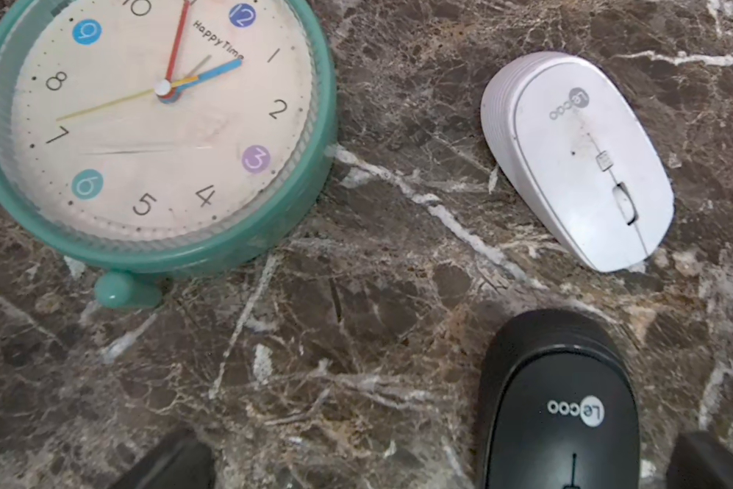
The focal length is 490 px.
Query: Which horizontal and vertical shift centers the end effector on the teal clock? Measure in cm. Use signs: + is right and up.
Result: [-11, 3]
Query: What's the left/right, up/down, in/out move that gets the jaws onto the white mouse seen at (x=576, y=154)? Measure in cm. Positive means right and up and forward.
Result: [6, 0, 12]
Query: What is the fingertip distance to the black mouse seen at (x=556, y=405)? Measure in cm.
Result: 9
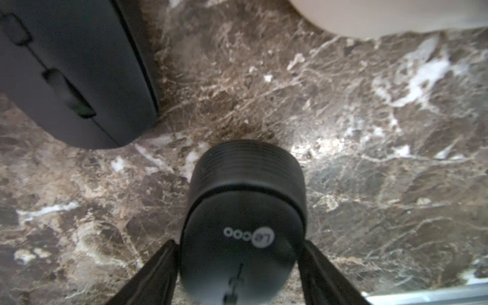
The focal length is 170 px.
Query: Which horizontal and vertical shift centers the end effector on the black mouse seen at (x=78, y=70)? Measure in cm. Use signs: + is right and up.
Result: [-5, 9]
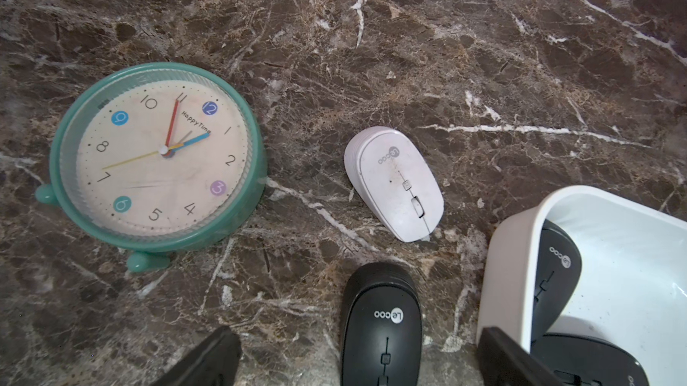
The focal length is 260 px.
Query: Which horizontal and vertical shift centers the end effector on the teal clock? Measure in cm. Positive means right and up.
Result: [-14, 3]
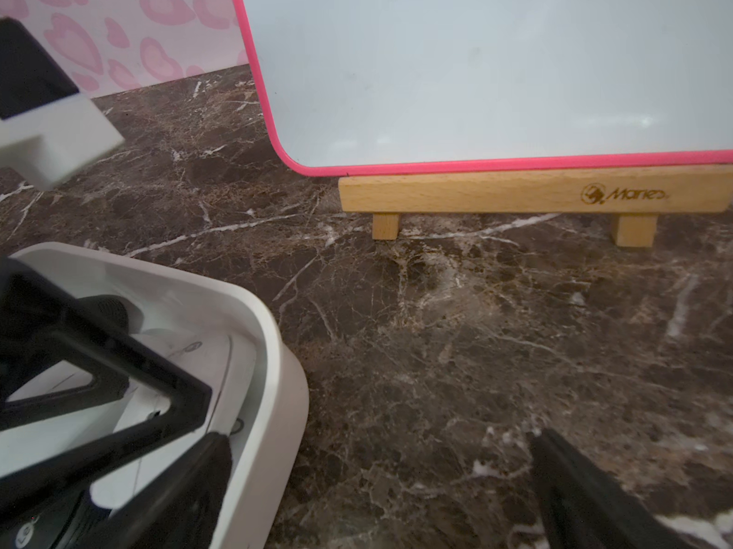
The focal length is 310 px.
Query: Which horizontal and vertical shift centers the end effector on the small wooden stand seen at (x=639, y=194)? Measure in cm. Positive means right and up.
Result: [13, 5]
